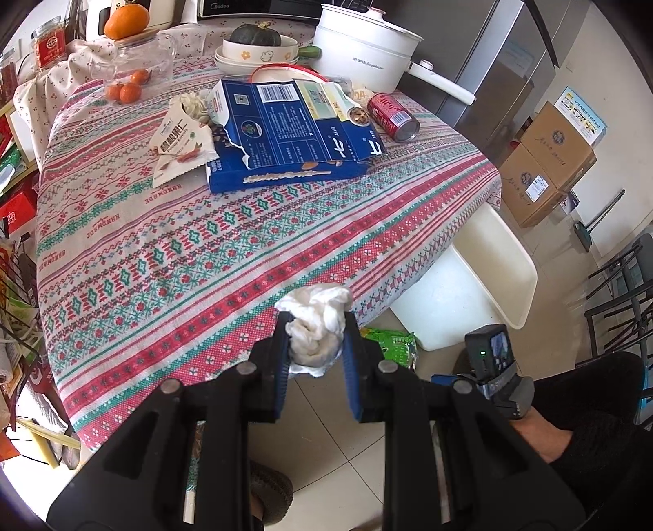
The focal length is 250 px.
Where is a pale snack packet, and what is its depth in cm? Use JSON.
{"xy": [180, 147], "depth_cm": 21.5}
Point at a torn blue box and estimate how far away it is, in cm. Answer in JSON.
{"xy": [286, 139], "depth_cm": 23.1}
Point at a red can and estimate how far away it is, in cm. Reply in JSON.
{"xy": [394, 117], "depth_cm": 32.5}
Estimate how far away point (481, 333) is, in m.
0.220
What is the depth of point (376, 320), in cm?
53.0
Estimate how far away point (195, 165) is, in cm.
20.3
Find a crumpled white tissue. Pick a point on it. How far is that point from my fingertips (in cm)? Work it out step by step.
Where the fingertips would meet: pixel (315, 322), depth ≈ 13.1 cm
Crumpled white tissue: pixel (314, 325), depth ≈ 11.2 cm
Ahead = object depth − fingertip depth = 11.2 − 13.1 = -1.9 cm
Right of the fingertips ≈ 0.0 cm
Down from the fingertips ≈ -0.3 cm
Straight-line distance = √(ahead² + right² + down²) = √((-1.9)² + 0.0² + (-0.3)²) = 1.9 cm
